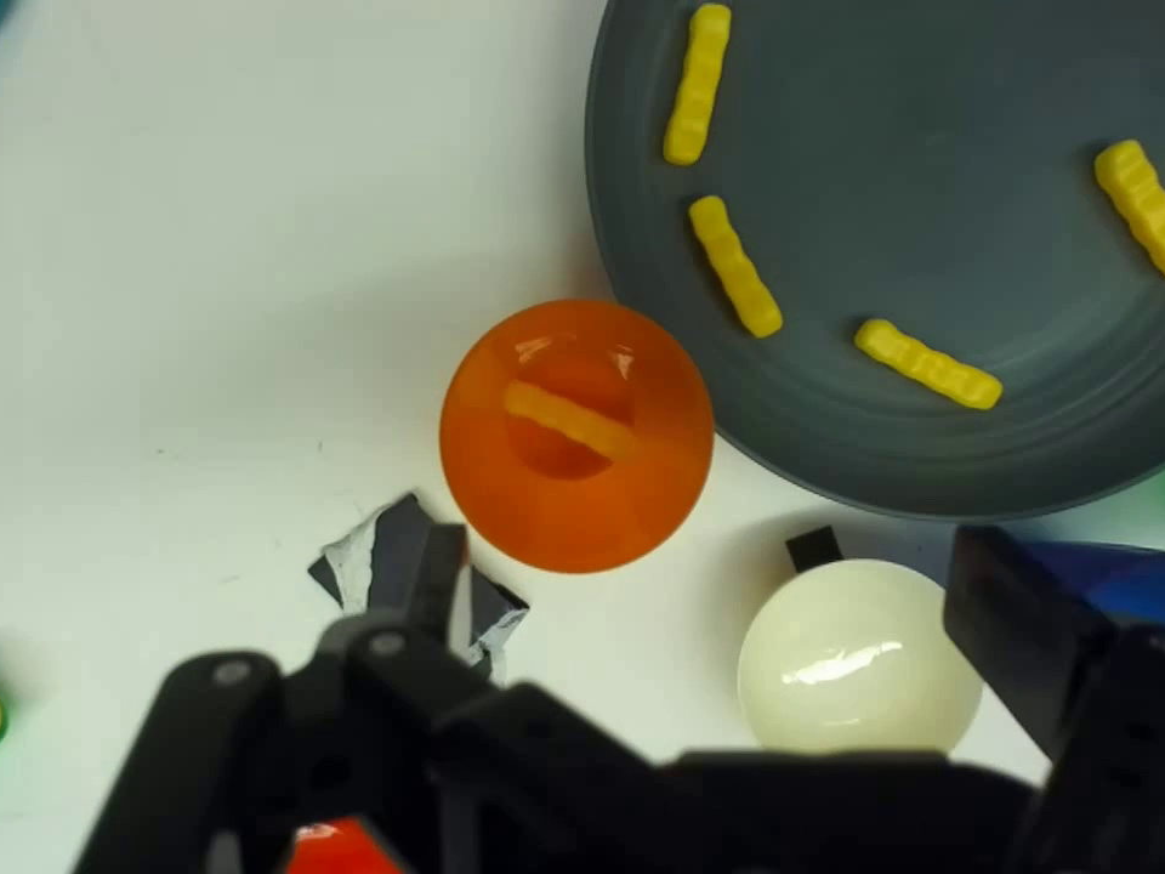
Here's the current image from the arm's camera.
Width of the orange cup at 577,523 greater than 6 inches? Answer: Nope.
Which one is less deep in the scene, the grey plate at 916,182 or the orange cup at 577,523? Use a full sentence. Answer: Of the grey plate at 916,182 and the orange cup at 577,523, nearest the camera position is the orange cup.
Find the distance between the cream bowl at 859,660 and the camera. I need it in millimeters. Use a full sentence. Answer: Along the camera's viewing axis, the cream bowl at 859,660 is 323 millimeters out.
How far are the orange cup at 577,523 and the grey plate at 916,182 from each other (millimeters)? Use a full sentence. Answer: In the real scene, the orange cup at 577,523 and the grey plate at 916,182 are separated by 179 millimeters, point to point.
